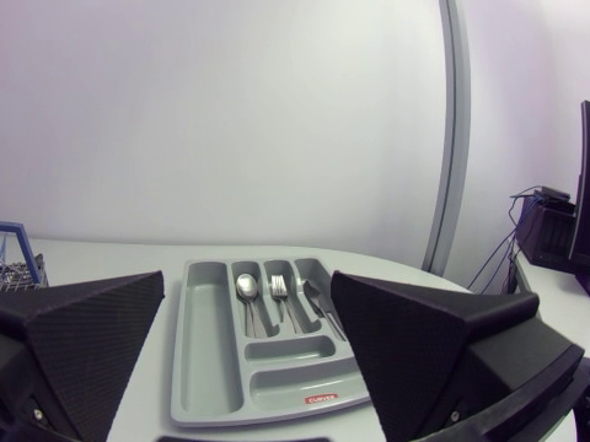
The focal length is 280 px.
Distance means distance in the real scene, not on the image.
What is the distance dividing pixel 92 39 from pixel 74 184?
0.43 meters

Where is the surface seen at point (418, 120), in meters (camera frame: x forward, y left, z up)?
(0.817, -0.417, 0.318)

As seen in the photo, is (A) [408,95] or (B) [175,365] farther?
(A) [408,95]

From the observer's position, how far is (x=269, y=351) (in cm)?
36.0

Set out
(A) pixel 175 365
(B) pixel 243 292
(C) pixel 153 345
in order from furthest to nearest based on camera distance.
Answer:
(B) pixel 243 292
(C) pixel 153 345
(A) pixel 175 365

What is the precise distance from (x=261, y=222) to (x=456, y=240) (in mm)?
782

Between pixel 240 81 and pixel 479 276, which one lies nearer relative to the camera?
pixel 240 81

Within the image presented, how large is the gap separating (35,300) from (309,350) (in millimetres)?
388

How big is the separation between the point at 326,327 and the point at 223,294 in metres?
0.23

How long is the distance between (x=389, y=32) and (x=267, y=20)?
390mm

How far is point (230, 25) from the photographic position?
59.7 centimetres

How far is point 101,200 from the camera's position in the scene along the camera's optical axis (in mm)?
657

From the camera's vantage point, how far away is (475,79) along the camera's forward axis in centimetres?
80.9

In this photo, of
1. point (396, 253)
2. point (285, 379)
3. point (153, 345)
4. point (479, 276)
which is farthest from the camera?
point (479, 276)

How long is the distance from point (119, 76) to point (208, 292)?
60.6cm

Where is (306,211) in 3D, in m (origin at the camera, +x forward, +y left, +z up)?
(0.817, -0.034, 0.027)

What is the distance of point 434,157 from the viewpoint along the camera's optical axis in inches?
34.36

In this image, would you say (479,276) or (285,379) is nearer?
(285,379)

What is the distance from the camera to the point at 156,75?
594mm

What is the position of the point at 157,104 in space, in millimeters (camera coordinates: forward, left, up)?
(622, 351, 306)

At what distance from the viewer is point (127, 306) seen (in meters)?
0.07

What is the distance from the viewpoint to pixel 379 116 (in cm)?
78.1

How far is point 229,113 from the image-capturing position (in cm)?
68.0
